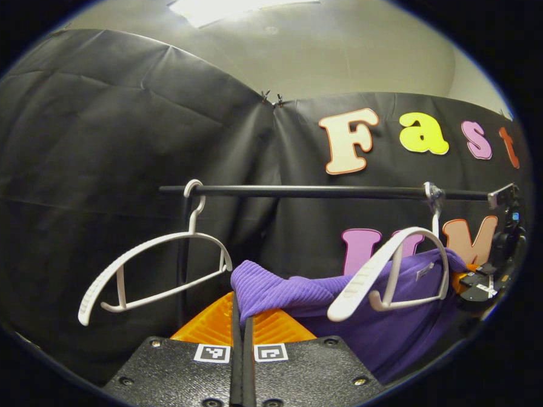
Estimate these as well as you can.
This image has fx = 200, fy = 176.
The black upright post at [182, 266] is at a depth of 0.255 m.
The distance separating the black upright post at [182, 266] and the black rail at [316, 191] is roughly 0.225 m.
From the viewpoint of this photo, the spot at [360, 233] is 0.648 m away.
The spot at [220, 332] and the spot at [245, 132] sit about 0.803 m from each other.
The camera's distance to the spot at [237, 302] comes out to 0.112 m.
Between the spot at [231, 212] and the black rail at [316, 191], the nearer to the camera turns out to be the black rail at [316, 191].
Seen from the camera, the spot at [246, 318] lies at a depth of 0.095 m.
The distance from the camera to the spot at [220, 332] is 0.077 m.
